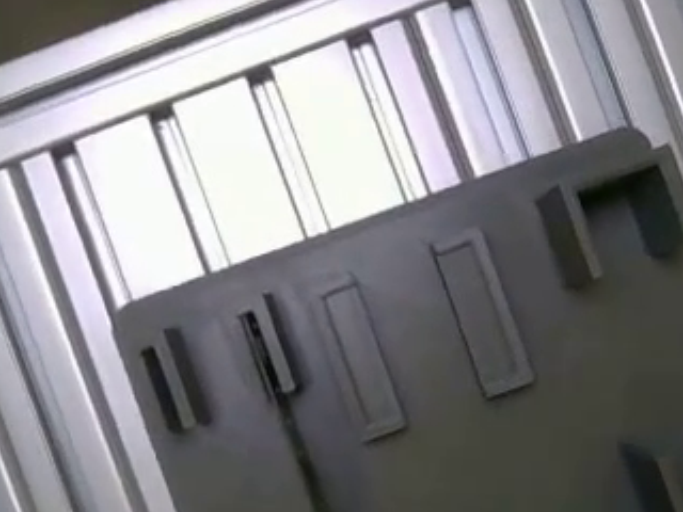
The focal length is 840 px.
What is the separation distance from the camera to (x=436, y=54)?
322 mm

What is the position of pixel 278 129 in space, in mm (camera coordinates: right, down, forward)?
(-24, -47, 323)

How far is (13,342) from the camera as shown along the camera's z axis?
31.6cm

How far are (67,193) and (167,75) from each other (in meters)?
0.058

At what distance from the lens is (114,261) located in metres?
0.319

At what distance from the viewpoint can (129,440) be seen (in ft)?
1.015

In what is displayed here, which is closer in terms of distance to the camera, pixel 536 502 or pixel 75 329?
pixel 536 502

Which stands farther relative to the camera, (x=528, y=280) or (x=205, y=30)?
(x=205, y=30)

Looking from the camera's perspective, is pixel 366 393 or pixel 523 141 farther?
pixel 523 141

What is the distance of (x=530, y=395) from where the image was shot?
299mm

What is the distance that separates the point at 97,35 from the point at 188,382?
13.6cm

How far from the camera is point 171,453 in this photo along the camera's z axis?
0.301 m

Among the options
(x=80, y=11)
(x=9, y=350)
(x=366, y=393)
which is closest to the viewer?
(x=366, y=393)

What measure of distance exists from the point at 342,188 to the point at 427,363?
7.3 centimetres

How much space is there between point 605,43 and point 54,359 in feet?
0.781

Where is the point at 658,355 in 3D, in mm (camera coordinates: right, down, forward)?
(114, 36, 300)

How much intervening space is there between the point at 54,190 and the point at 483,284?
164mm

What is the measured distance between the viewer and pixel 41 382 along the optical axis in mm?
315

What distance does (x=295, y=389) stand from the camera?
301 mm

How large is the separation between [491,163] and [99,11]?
1.034m

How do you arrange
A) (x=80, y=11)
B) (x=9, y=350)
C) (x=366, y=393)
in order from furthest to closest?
(x=80, y=11) → (x=9, y=350) → (x=366, y=393)

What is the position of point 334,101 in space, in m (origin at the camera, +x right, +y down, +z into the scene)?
(-0.003, -0.057, 0.321)

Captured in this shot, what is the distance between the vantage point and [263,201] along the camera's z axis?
1.042ft
